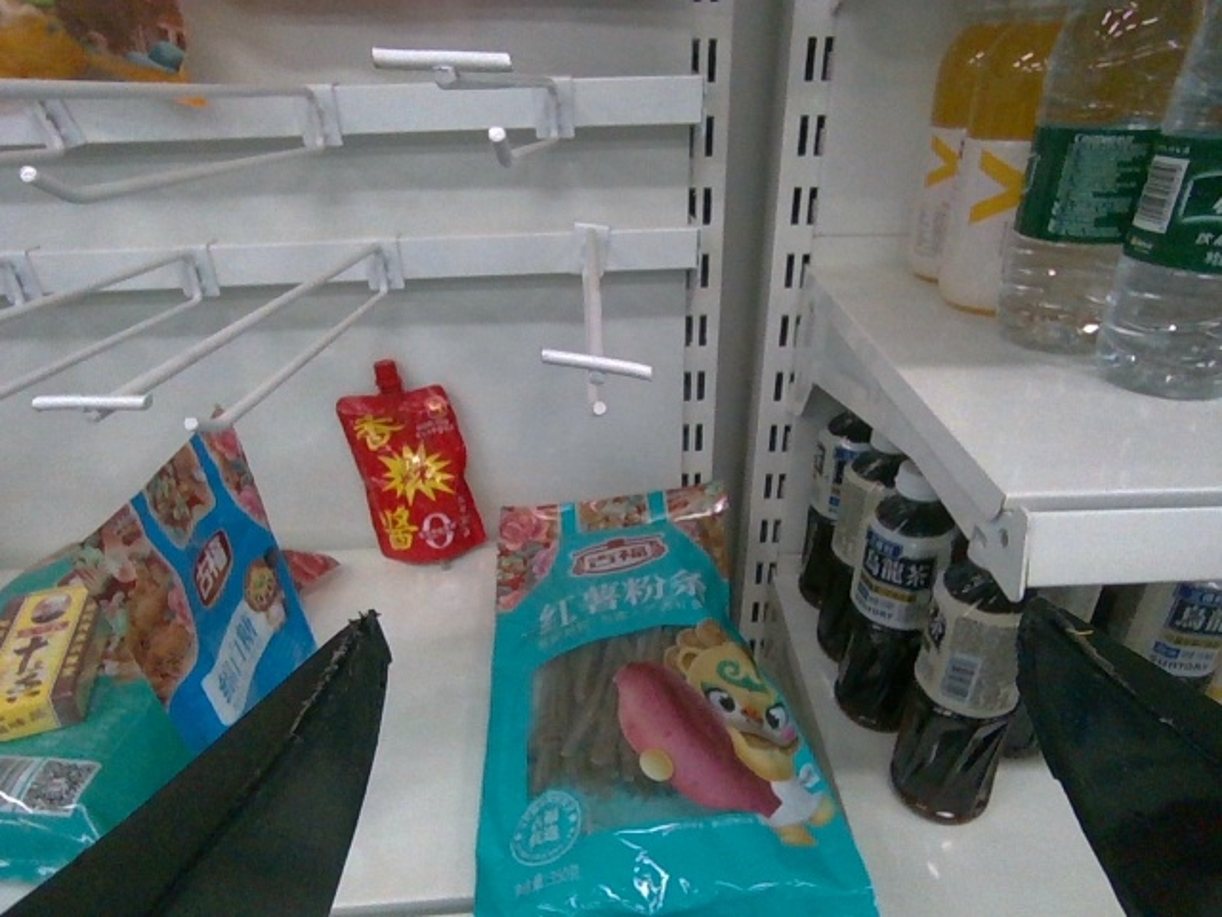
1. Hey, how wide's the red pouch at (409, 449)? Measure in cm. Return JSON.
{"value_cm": 8.9}
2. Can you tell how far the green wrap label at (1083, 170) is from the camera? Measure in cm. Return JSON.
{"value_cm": 37.7}
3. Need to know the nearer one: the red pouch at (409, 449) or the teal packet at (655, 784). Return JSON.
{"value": "teal packet"}
